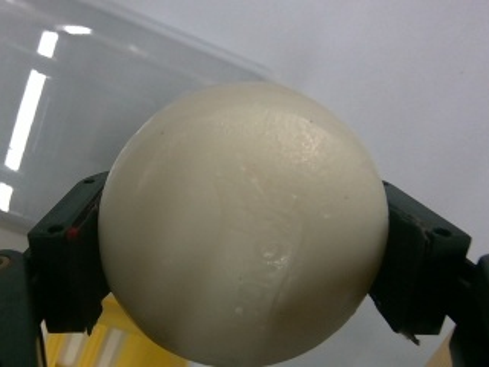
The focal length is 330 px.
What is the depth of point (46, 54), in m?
0.13
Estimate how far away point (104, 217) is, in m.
0.08
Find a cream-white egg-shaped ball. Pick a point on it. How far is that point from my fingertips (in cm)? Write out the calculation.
Where the fingertips would meet: at (228, 205), depth ≈ 11.4 cm
Cream-white egg-shaped ball: at (243, 225), depth ≈ 7.0 cm
Forward = object depth − fingertip depth = 7.0 − 11.4 = -4.4 cm
Right of the fingertips ≈ 0.0 cm
Down from the fingertips ≈ 0.1 cm
Straight-line distance = √(forward² + right² + down²) = √((-4.4)² + 0.0² + 0.1²) = 4.4 cm
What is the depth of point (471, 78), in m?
0.14
